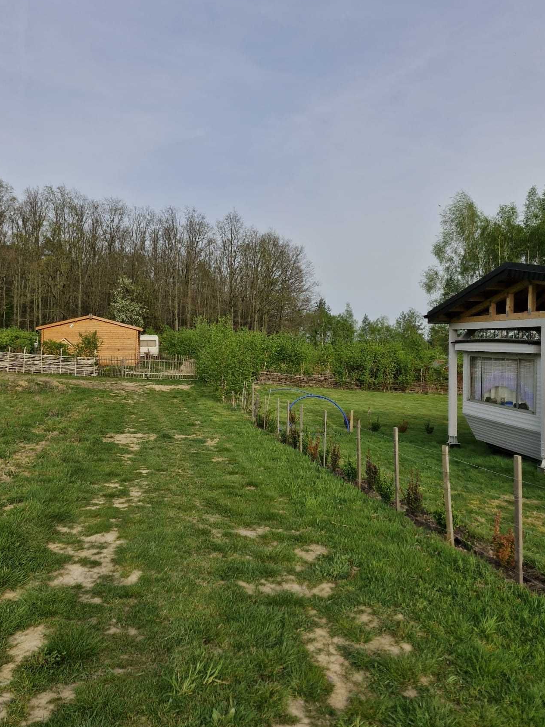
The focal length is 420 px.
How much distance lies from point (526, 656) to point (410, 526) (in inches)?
92.3

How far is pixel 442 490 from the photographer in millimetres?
7634

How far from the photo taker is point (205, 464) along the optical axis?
8.64m

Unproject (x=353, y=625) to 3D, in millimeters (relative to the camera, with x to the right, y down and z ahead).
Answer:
(682, 2159, 3574)

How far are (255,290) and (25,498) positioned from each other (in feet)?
157

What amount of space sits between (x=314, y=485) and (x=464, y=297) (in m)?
6.94

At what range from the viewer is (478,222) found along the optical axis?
3037 centimetres

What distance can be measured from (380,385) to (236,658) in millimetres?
27570

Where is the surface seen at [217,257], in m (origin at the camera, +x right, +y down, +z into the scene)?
(-7.25, -14.23, 55.45)

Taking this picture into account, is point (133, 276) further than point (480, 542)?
Yes

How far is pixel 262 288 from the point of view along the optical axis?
52.3m

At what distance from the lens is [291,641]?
334cm

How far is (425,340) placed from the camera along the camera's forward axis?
41.7 metres

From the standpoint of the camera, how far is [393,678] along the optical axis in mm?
2993

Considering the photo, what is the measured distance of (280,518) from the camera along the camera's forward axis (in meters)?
5.92

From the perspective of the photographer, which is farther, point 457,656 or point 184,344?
point 184,344

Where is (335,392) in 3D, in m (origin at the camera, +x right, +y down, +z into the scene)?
(4.13, 1.79, 27.09)

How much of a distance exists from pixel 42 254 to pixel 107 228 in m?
8.83

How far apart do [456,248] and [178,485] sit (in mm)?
30668

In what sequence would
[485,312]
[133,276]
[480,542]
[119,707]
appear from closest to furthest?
1. [119,707]
2. [480,542]
3. [485,312]
4. [133,276]

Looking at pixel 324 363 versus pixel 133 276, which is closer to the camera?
pixel 324 363

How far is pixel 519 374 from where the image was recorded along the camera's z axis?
1003cm

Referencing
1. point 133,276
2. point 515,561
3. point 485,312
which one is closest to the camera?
point 515,561
